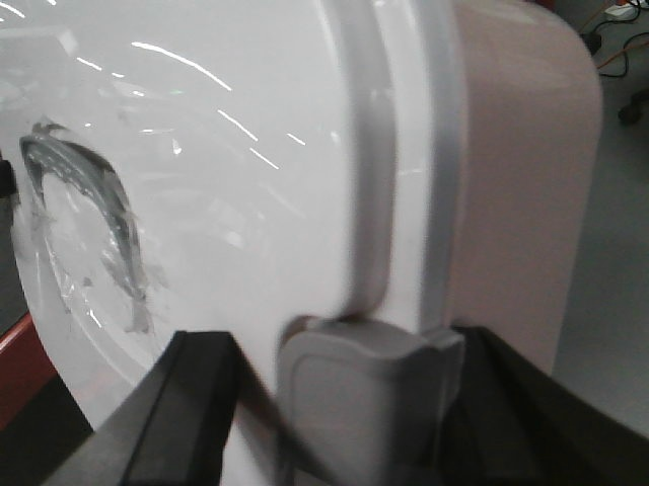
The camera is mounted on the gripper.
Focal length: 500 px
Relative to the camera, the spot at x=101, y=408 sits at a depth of 10.3 inches.
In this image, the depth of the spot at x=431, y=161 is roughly 3.3 inches.
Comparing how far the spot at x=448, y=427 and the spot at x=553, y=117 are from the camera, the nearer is the spot at x=448, y=427.
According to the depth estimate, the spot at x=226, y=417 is 3.8 inches from the camera.
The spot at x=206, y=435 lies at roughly 3.1 inches from the camera.
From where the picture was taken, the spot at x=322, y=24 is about 3.2 inches away.
